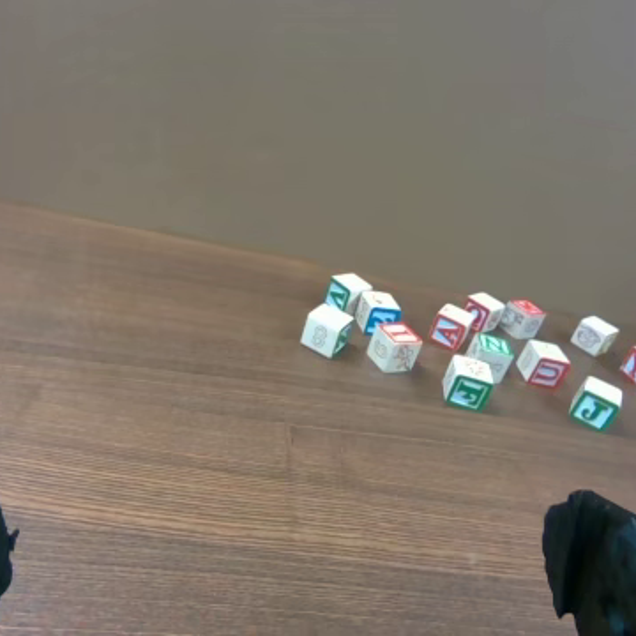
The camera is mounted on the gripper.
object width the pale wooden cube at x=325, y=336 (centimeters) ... 4
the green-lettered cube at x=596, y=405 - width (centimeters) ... 4
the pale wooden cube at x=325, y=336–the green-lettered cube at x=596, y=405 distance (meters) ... 0.23
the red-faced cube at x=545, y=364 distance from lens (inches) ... 20
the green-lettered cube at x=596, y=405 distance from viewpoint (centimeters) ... 47
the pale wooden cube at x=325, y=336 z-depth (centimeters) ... 47
